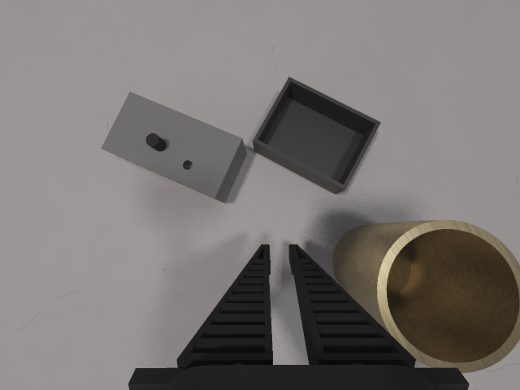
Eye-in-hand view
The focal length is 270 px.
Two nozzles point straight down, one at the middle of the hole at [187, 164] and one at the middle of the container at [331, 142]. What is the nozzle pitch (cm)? 9.8 cm
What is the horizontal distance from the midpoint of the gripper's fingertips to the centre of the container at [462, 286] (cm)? 7.9 cm
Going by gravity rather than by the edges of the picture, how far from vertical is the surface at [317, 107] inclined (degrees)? 2°
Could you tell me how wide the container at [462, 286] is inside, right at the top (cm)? 5.9 cm
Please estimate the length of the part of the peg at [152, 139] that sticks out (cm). 1.3 cm
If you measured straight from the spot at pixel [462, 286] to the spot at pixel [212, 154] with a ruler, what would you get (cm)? 17.6 cm
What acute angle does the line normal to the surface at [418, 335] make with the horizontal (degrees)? 1°
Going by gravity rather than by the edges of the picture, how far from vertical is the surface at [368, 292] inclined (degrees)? 0°
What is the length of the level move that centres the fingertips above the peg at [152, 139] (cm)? 11.1 cm
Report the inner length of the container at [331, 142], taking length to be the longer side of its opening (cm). 7.3 cm
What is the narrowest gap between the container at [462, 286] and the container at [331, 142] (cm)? 3.0 cm
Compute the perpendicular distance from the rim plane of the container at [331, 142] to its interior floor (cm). 2.6 cm
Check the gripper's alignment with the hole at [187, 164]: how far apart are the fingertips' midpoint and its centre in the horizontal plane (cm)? 8.6 cm
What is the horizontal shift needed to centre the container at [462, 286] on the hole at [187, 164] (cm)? 16.0 cm
